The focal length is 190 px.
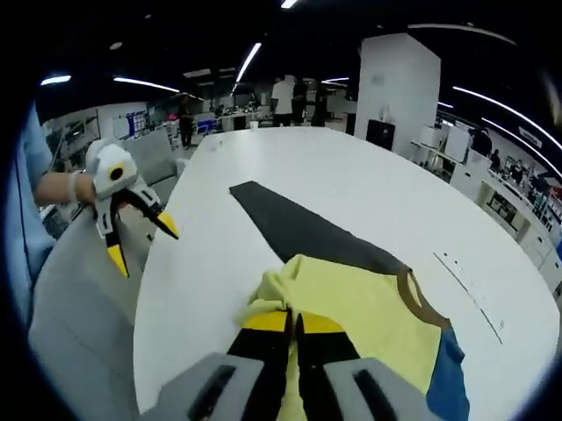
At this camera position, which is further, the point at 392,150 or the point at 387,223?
the point at 392,150

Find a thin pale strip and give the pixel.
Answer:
[470,289]

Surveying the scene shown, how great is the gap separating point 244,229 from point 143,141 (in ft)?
5.58

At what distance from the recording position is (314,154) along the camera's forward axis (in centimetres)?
77.2

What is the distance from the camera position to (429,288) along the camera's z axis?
0.24 metres

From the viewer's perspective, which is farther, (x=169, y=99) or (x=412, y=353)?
(x=169, y=99)

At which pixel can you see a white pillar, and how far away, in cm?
(395,88), 170.6 cm

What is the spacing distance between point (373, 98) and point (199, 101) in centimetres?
508.4

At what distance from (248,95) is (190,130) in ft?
6.51

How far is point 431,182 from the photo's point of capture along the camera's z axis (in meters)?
0.64

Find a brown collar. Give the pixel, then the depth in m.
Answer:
(413, 298), 0.210 m

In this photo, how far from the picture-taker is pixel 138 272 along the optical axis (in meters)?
0.25

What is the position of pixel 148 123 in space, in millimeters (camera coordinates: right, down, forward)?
(-4523, -3243, 3972)

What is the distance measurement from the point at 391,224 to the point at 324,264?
21.0 cm

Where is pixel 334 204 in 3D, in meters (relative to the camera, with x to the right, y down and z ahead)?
(0.106, -0.047, 0.436)

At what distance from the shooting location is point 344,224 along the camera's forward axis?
37.6 centimetres

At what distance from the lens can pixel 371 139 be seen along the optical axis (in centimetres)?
217.1

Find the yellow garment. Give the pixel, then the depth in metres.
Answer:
(369, 307), 0.214 metres

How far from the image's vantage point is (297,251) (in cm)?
31.0

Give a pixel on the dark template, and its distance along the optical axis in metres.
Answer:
(299, 228), 0.359 metres

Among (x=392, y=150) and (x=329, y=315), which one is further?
(x=392, y=150)

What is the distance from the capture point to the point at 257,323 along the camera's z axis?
9.4cm
